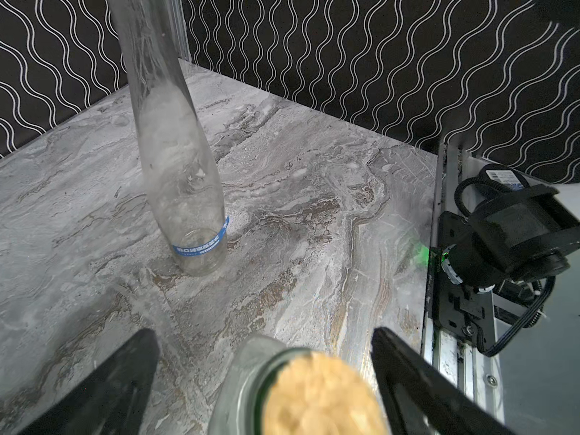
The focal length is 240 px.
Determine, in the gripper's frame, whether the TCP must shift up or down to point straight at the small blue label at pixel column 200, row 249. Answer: To aim directly at the small blue label at pixel column 200, row 249, the end effector must shift, in its own frame, down.
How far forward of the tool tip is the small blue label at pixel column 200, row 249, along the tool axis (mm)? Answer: The forward offset of the small blue label at pixel column 200, row 249 from the gripper's fingertips along the gripper's pointing direction is 163 mm.
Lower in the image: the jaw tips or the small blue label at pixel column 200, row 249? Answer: The jaw tips are lower in the image.
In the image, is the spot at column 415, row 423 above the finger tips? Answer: No.
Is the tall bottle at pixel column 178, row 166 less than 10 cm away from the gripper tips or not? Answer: No
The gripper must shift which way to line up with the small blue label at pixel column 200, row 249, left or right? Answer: From the hand's current position, the small blue label at pixel column 200, row 249 is to the left.
